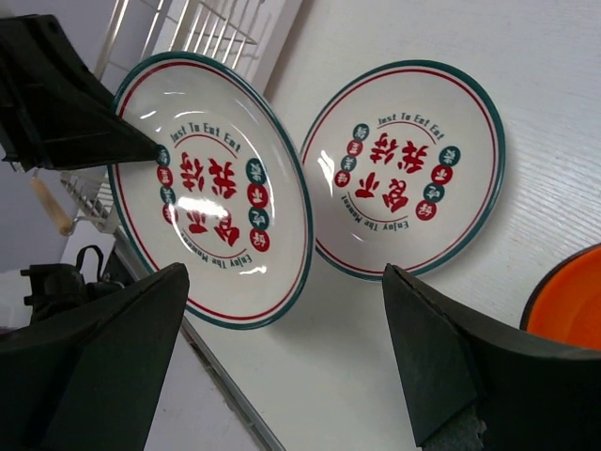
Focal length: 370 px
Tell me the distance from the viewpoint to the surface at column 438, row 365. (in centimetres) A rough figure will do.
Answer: 9 cm
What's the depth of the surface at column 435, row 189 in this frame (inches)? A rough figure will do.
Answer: 12 in
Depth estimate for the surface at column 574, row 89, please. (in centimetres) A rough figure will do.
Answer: 27 cm
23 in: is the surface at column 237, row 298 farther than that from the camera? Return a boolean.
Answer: false
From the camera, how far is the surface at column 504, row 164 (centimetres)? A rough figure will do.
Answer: 27 cm
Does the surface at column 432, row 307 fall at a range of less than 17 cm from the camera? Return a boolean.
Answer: true
